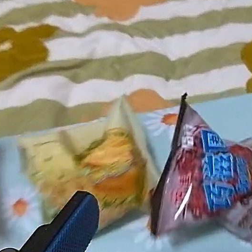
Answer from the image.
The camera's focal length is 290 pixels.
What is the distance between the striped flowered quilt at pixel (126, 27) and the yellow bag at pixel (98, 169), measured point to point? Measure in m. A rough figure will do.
0.53
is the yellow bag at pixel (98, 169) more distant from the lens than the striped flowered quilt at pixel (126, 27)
No.
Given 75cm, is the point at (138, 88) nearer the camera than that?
Yes.
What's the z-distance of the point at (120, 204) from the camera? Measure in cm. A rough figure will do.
24
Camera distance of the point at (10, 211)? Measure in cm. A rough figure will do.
28
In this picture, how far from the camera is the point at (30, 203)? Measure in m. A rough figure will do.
0.29
